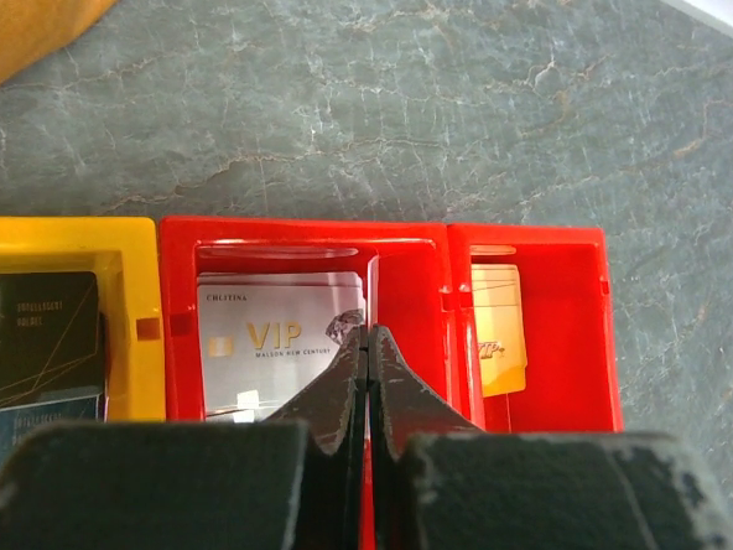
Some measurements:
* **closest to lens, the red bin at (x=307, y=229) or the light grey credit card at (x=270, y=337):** The red bin
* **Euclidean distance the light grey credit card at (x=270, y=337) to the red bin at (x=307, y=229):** 72mm
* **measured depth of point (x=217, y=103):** 245mm
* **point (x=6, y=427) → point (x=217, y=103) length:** 167mm
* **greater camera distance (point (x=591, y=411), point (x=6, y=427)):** Point (x=591, y=411)
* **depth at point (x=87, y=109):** 214mm
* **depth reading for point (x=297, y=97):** 269mm
